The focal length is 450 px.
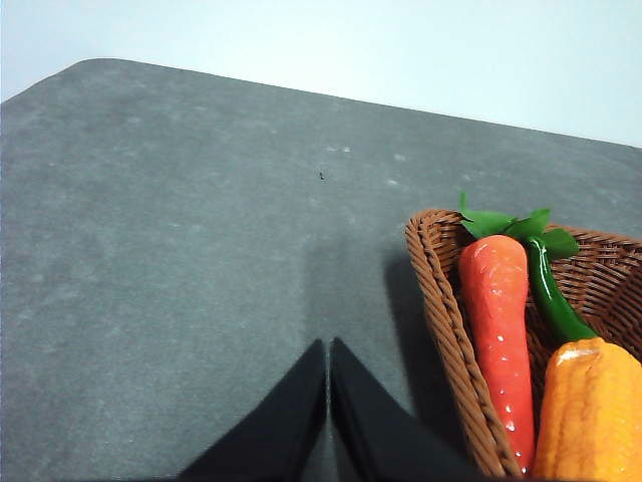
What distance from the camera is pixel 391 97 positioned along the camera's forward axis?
730 millimetres

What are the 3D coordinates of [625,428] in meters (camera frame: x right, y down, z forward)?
(0.125, 0.080, 0.195)

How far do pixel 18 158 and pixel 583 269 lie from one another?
1.564ft

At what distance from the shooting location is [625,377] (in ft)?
0.72

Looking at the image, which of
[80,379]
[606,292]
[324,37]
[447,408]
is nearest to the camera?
[80,379]

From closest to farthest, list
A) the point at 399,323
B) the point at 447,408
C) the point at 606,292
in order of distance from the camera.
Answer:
the point at 447,408, the point at 399,323, the point at 606,292

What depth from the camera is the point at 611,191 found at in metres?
0.59

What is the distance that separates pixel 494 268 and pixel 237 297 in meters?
0.17

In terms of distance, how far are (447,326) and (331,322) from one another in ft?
0.33

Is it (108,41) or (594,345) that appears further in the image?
(108,41)

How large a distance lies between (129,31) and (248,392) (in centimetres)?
62.3

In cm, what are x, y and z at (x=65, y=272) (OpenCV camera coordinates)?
(-17.6, 2.1, 30.0)

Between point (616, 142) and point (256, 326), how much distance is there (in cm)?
75.3

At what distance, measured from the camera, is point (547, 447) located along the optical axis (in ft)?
0.66

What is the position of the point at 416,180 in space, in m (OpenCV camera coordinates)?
(0.094, -0.068, 0.515)

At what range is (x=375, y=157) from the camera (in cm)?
55.2

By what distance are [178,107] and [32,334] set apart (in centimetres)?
38.3

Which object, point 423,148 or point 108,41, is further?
point 108,41

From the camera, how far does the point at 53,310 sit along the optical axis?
0.894 ft

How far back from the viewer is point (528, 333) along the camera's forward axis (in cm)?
31.0

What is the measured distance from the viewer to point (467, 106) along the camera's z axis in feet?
2.42

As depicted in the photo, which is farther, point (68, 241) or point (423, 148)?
point (423, 148)

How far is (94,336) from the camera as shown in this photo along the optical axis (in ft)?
0.86
